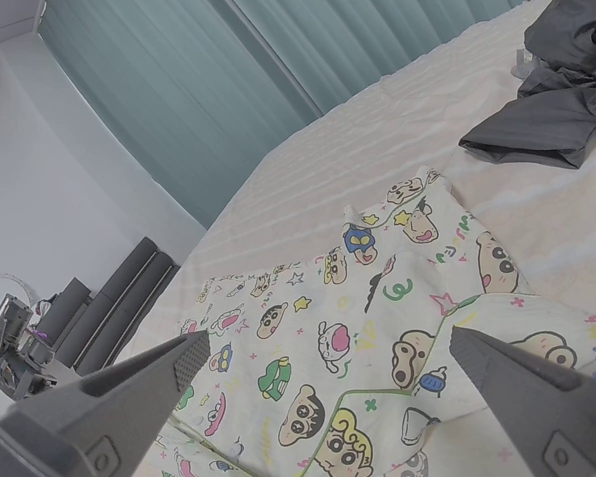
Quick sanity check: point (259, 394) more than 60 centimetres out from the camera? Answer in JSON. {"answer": false}
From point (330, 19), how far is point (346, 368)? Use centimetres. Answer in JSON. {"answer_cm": 144.3}
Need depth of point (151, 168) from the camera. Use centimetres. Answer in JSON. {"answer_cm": 208.6}
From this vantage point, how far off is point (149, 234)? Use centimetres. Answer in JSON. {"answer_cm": 213.2}
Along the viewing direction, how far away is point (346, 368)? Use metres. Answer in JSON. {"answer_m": 0.204}
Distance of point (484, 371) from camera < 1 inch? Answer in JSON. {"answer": false}
